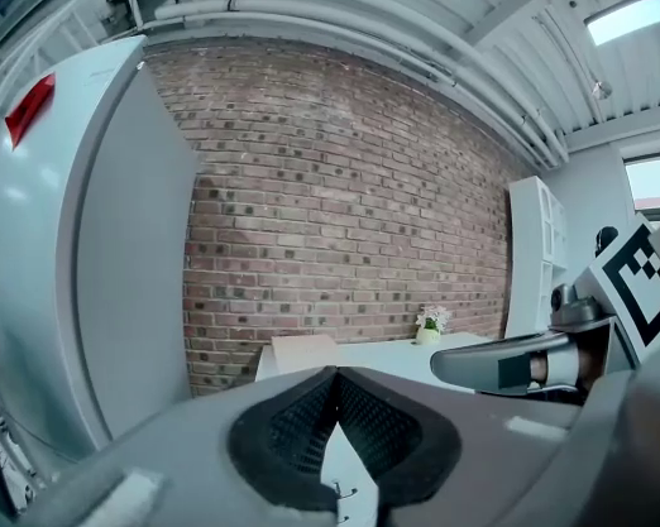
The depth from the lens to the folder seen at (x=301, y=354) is 58 cm.
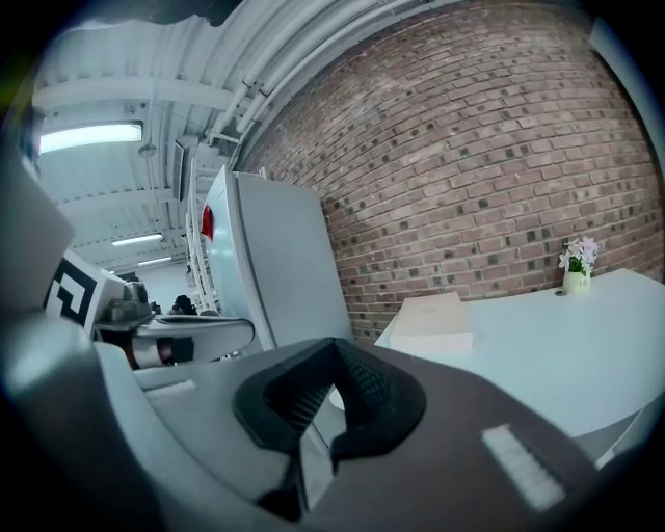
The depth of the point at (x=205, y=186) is 92 cm.
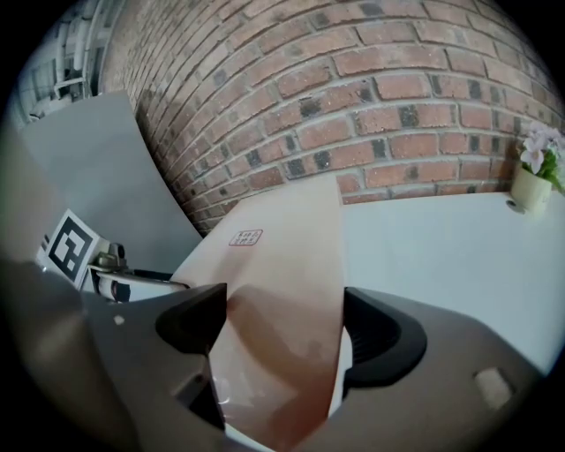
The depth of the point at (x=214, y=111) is 26 cm.
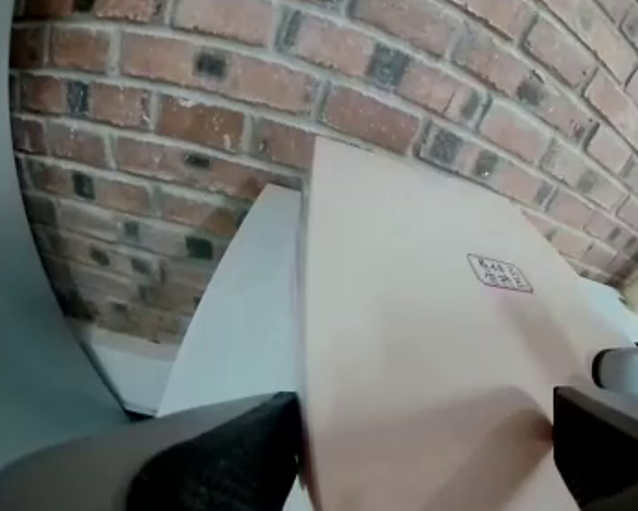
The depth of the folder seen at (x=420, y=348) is 10 cm.
